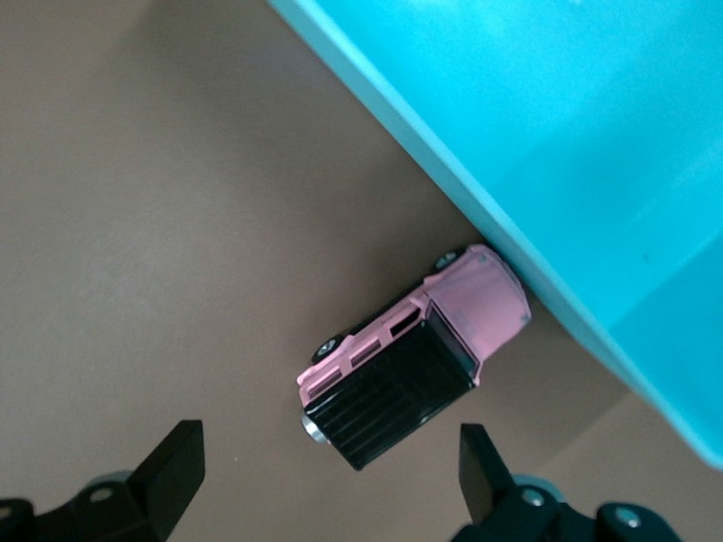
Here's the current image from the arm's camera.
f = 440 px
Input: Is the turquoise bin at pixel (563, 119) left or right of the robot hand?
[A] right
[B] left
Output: A
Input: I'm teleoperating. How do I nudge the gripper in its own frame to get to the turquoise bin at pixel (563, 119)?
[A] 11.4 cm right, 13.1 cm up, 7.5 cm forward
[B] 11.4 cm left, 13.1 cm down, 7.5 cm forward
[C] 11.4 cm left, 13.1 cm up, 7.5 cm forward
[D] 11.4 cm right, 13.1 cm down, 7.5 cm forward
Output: A
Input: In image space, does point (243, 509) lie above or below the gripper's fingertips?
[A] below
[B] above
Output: A
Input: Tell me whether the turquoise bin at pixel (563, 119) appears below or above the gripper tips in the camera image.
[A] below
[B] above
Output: B
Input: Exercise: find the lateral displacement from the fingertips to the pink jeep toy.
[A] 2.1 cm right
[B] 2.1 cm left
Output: A
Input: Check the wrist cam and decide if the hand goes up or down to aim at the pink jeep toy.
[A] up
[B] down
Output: A
